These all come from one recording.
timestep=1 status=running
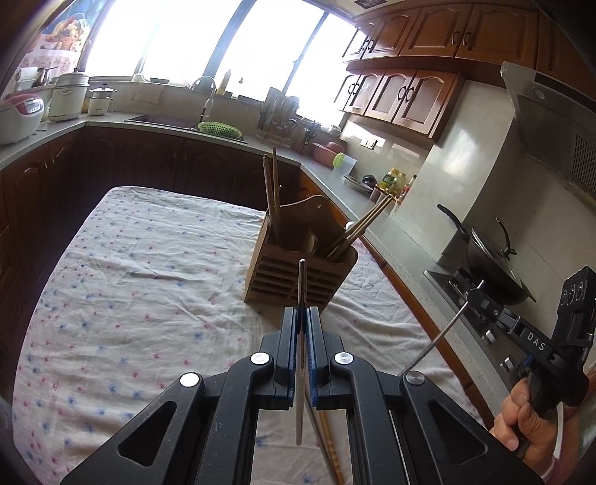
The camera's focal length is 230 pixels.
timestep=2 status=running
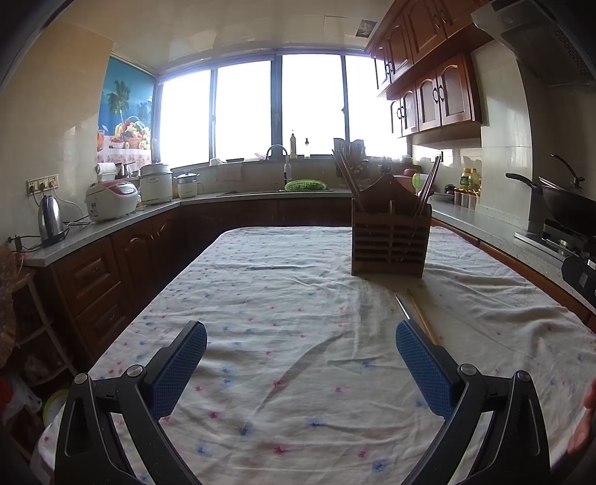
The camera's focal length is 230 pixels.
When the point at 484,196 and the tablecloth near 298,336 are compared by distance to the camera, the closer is the tablecloth near 298,336.
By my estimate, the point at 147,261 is 103.6 centimetres from the camera.
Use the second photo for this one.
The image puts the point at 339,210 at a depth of 141.1 centimetres.
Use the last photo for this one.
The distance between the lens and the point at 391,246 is 42.9 centimetres.
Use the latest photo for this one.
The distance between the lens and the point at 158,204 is 125.2 centimetres.
